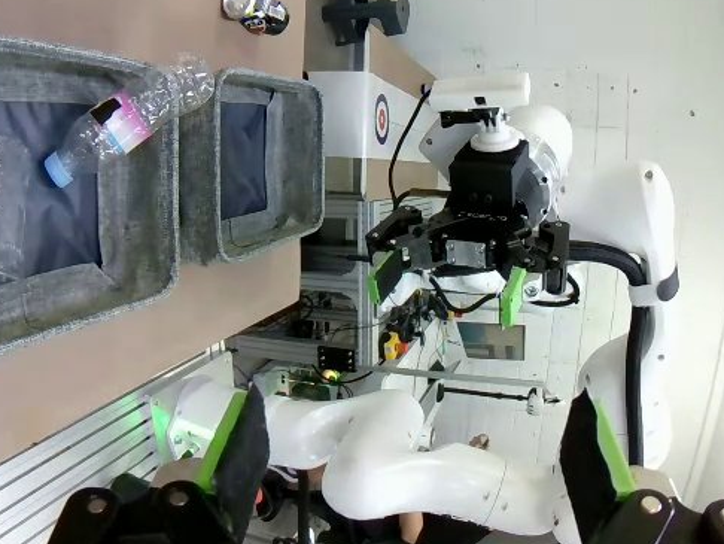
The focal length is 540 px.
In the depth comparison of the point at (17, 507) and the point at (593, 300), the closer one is the point at (17, 507).
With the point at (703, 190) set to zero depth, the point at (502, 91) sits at -93 inches.
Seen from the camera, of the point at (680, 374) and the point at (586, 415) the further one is the point at (680, 374).
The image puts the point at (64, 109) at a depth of 17 inches.
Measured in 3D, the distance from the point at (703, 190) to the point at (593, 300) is 38 inches.
